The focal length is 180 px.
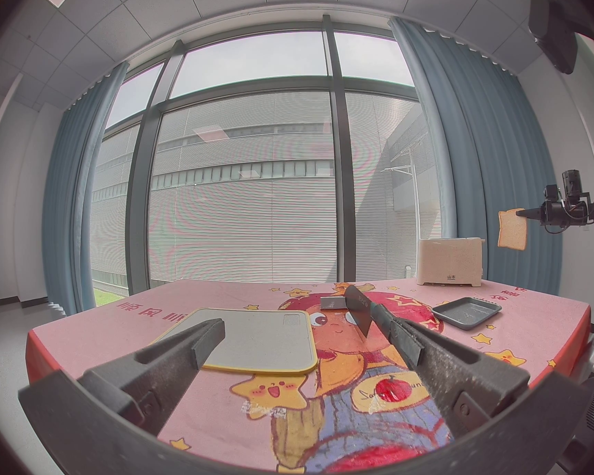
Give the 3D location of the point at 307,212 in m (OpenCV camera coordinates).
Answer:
(0.058, -0.145, 1.019)

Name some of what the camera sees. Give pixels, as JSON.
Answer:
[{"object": "tabletop", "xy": [544, 314]}]

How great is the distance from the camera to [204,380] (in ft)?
0.546

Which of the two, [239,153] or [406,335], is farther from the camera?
[239,153]

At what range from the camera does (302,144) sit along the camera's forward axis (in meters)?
1.019

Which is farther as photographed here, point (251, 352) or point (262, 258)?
point (262, 258)

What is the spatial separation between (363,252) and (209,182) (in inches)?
41.04

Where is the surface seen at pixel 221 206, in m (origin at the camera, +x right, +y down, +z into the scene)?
(-0.457, -0.188, 1.037)

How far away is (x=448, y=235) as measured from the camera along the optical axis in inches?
29.72

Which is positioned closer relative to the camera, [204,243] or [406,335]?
[406,335]

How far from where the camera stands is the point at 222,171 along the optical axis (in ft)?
3.403

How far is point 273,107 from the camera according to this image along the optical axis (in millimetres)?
1027

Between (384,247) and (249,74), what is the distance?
63.50 inches

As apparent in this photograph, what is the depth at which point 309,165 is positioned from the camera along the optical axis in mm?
1018

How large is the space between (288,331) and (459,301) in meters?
0.392

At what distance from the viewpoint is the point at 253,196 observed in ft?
3.376

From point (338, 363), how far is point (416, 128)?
4.739 ft

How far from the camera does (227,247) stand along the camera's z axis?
1.036 metres
